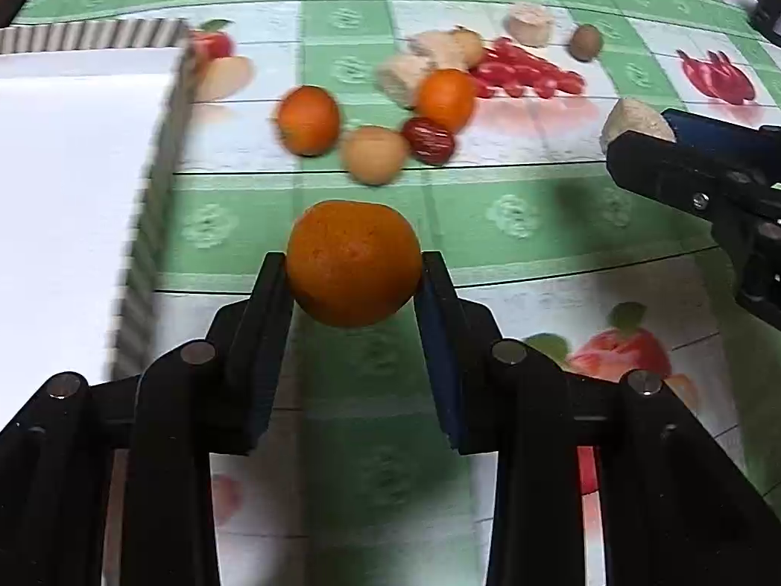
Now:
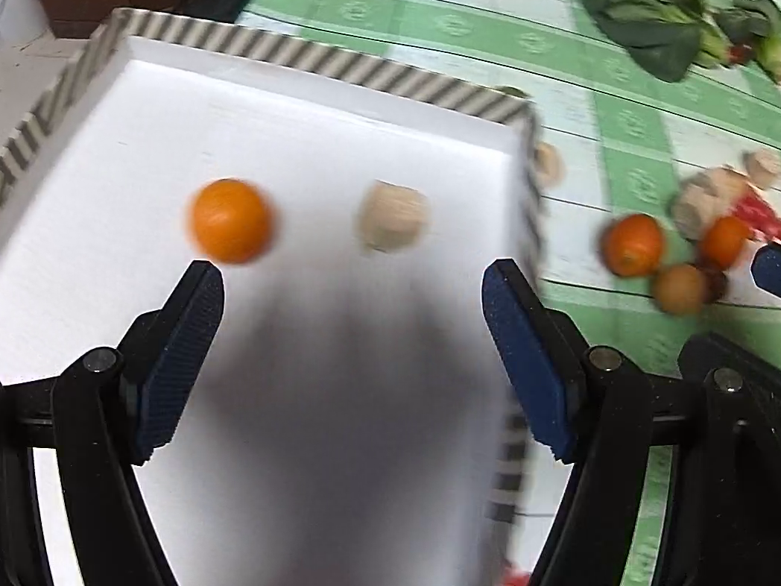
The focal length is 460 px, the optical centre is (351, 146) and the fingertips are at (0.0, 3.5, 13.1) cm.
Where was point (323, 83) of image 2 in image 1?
[41, 58]
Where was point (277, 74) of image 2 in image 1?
[12, 61]
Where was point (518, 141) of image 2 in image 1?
[180, 58]
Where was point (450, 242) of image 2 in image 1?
[118, 158]
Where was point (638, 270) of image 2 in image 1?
[309, 145]
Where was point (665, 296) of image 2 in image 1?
[353, 166]
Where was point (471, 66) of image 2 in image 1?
[181, 13]
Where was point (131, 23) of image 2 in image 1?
out of view
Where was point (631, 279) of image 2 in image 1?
[318, 157]
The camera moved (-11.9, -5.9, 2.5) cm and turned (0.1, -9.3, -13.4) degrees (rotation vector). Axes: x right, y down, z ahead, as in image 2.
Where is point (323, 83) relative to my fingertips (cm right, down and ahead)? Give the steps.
In image 1: (41, 58)
Lens distortion: too large to triangulate
Depth by eye ≈ 22.8 cm
Right of the camera = (x − centre x) × depth / focal length = (323 − 351) × 22.8 / 460 = -1.4 cm
Down from the camera = (y − centre y) × depth / focal length = (83 − 146) × 22.8 / 460 = -3.1 cm
Offset = (right, down, depth) − fingertips = (-1.4, -3.1, 22.8) − (0.0, 3.5, 13.1) = (-1.4, -6.6, 9.7) cm
Would the fingertips close on that exact spot? no
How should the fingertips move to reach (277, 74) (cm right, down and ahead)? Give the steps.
In image 1: (12, 61)
Lens distortion: too large to triangulate
Depth by eye ≈ 23.1 cm
Right of the camera = (x − centre x) × depth / focal length = (277 − 351) × 23.1 / 460 = -3.7 cm
Down from the camera = (y − centre y) × depth / focal length = (74 − 146) × 23.1 / 460 = -3.6 cm
Offset = (right, down, depth) − fingertips = (-3.7, -3.6, 23.1) − (0.0, 3.5, 13.1) = (-3.7, -7.1, 10.0) cm
Would the fingertips close on that exact spot? no
